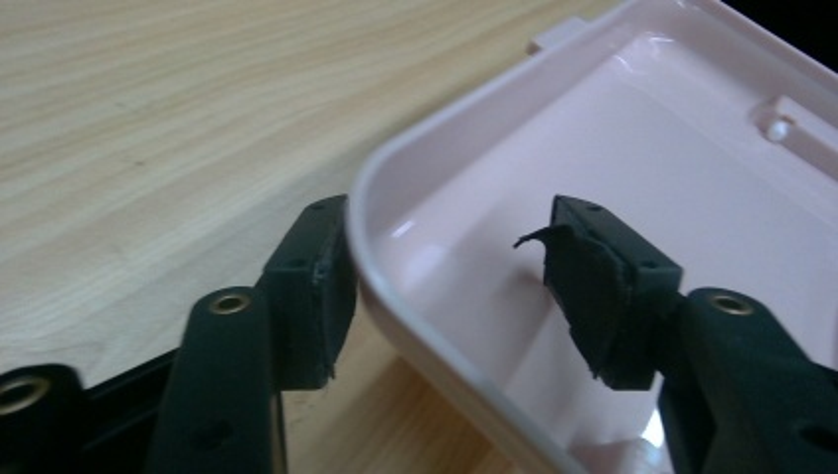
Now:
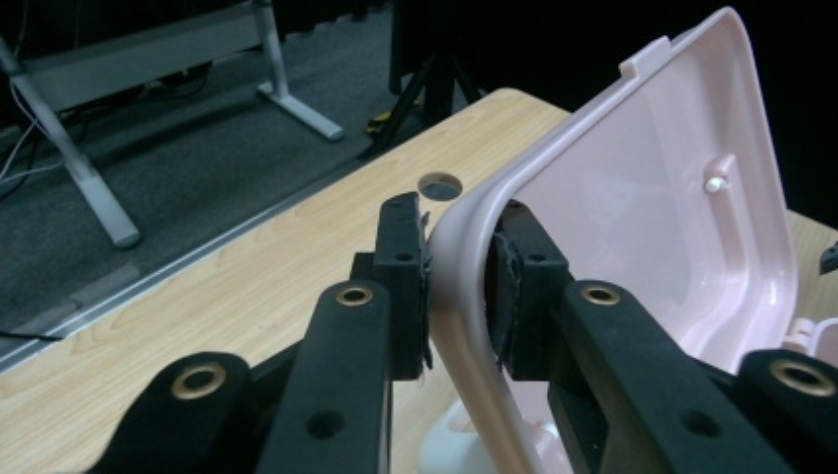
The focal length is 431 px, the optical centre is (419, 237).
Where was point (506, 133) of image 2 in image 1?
out of view
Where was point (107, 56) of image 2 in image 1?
out of view
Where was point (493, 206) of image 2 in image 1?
moved
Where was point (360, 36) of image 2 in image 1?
out of view
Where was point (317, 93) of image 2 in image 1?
out of view
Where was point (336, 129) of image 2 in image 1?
out of view
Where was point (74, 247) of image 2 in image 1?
out of view
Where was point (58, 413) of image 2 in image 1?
out of view
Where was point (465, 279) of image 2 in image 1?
moved
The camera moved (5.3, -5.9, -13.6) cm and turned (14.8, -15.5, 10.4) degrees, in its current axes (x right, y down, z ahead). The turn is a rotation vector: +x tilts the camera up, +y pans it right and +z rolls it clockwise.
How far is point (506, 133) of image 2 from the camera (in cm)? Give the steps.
In image 1: out of view, so can't triangulate
Depth ≈ 55.5 cm
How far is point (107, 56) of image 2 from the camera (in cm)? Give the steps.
In image 1: out of view, so can't triangulate
Depth ≈ 125.1 cm
